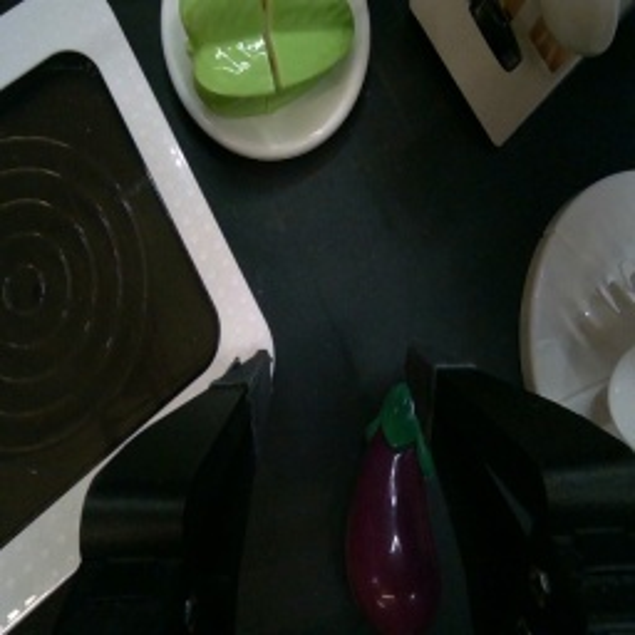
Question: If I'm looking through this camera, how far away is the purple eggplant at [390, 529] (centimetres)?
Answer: It's about 15.4 cm away.

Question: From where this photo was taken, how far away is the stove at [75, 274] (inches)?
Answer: Its depth is about 6.3 in.

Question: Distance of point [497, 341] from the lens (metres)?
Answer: 0.185 m.

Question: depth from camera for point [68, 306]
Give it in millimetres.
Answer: The depth is 157 mm.

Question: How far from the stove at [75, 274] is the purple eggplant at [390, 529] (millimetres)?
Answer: About 150 mm.

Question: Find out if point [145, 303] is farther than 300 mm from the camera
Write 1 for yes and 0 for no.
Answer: 0

